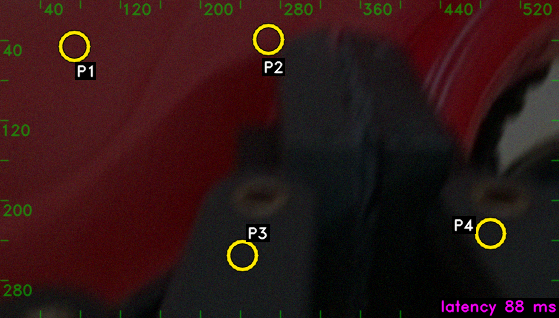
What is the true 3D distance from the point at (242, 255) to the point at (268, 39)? Around 0.079 m, point to point.
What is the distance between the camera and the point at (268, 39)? Estimated at 0.137 m.
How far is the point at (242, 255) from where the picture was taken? It's about 0.066 m away.
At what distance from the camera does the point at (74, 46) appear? About 0.121 m from the camera.
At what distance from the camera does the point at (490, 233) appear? About 0.068 m from the camera.
